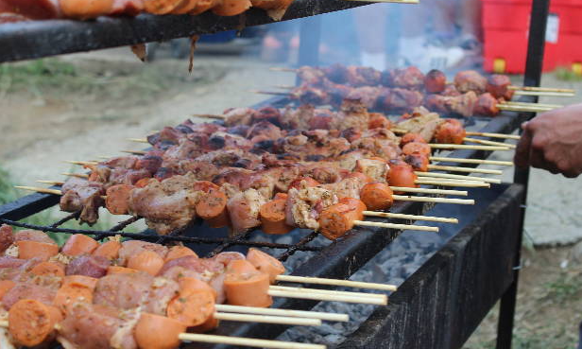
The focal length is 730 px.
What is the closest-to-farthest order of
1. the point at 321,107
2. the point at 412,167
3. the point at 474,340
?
the point at 412,167 < the point at 321,107 < the point at 474,340

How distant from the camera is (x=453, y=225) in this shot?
4.39 meters

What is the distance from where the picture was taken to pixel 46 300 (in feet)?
6.41

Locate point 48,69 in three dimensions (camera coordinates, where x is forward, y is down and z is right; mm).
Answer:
(10681, -1536, -3543)

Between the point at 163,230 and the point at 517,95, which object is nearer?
the point at 163,230

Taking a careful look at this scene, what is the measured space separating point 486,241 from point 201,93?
23.1ft

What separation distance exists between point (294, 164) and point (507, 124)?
1.38 m

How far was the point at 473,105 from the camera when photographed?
399cm

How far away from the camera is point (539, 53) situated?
14.0 ft

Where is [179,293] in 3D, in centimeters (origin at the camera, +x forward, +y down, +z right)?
(192, 31, -29)

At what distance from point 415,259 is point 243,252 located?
1.03m

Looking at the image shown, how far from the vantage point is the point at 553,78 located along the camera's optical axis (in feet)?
30.4

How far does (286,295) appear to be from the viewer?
1.93m

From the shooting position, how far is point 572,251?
19.4 ft

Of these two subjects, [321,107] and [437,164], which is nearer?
[437,164]

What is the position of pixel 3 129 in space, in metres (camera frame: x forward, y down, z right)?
(8.96, -0.56, -3.51)

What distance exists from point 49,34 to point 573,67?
9.02m

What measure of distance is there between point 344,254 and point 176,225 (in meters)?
0.71

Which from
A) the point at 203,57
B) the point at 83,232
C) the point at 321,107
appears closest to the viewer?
the point at 83,232

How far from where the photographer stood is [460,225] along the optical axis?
4323 millimetres

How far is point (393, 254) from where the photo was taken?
4.22 m

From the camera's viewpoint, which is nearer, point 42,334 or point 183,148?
point 42,334

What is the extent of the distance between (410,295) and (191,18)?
1327 millimetres
